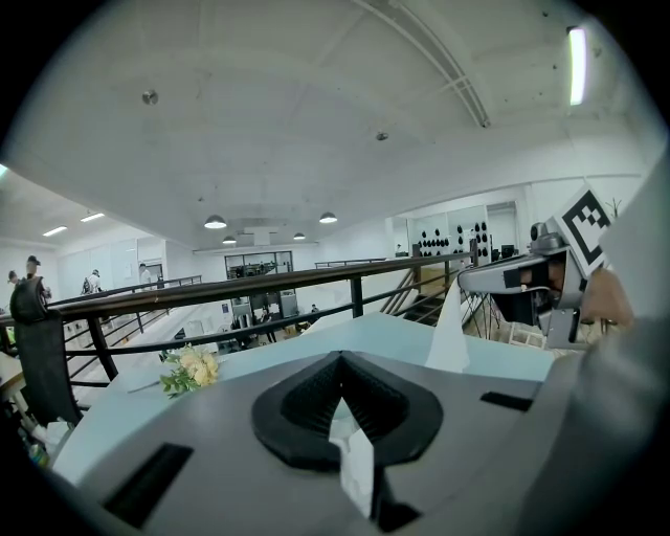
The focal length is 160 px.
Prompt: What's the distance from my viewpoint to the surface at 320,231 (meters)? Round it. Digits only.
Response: 6.48

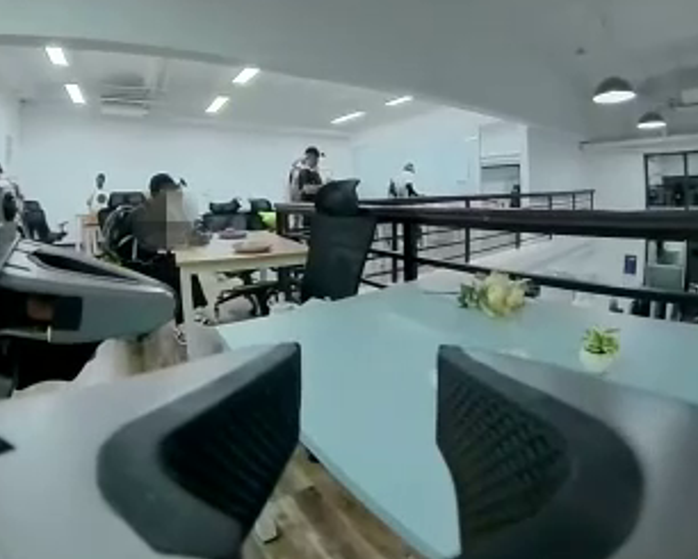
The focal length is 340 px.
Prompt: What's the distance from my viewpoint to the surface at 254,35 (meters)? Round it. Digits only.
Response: 2.24

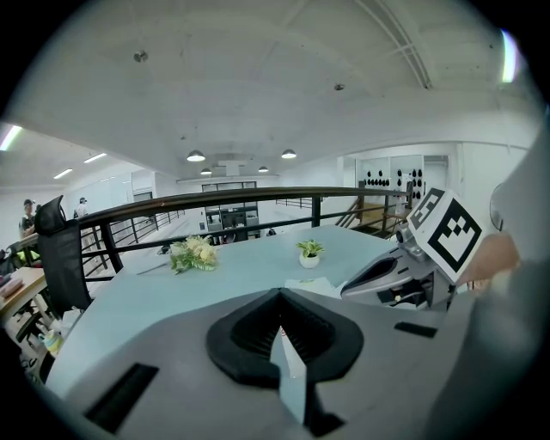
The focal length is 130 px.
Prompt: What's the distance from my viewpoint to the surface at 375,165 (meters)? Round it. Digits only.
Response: 3.94

